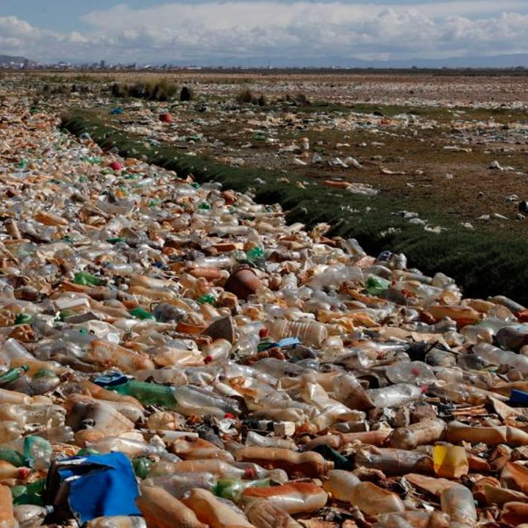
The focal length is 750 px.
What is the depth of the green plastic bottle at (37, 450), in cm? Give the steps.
Edge pixels: (37, 435), (37, 469)
Physical span ~ 18.2 cm
Apparent span = 469 - 435 = 34 px
Distance = focal length * physical span / apparent span = 750 * 18.2 / 34 = 401.5 cm
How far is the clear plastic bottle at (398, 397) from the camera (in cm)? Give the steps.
Edge pixels: (371, 401), (422, 389)
Physical span ~ 35.5 cm
Apparent span = sqrt((422 - 371)**2 + (401 - 389)**2) = 52 px
Distance = focal length * physical span / apparent span = 750 * 35.5 / 52 = 512.0 cm
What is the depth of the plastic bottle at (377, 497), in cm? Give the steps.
Edge pixels: (354, 489), (404, 511)
Physical span ~ 27.0 cm
Apparent span = sqrt((404 - 354)**2 + (511 - 489)**2) = 55 px
Distance = focal length * physical span / apparent span = 750 * 27.0 / 55 = 368.2 cm
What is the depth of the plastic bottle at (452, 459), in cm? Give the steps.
Edge pixels: (432, 461), (468, 461)
Physical span ~ 19.8 cm
Apparent span = 468 - 432 = 36 px
Distance = focal length * physical span / apparent span = 750 * 19.8 / 36 = 412.5 cm
